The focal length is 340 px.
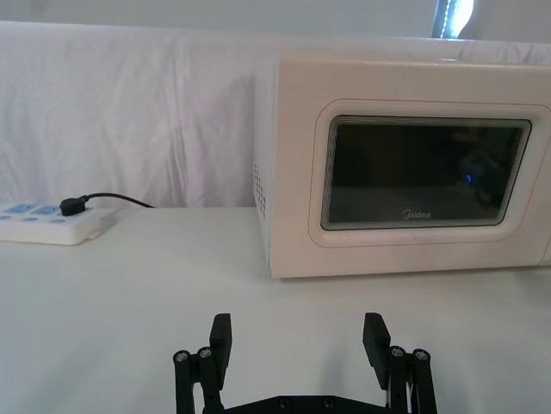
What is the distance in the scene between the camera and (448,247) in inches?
15.96

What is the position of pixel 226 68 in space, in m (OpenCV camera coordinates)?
(-0.092, -0.246, 0.608)

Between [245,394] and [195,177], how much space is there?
474 millimetres

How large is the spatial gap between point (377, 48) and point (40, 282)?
63.8cm

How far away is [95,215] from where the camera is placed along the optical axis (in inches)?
20.42

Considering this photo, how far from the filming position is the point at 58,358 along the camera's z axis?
0.29 m

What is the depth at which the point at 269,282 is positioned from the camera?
404 mm

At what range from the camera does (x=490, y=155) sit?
0.37 m

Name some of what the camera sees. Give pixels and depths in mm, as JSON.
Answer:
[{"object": "white power strip", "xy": [43, 224], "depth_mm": 473}]

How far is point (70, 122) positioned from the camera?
0.61 m

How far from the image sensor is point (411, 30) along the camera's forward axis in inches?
32.94

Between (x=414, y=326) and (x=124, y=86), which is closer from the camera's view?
(x=414, y=326)

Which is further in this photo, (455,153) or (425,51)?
(425,51)

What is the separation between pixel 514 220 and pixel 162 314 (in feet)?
1.37

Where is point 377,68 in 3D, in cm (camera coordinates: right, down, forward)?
(9.1, -12.6, 31.2)

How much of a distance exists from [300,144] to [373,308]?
188mm

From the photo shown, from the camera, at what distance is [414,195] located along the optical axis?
1.243 feet

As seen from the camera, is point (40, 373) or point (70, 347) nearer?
point (40, 373)
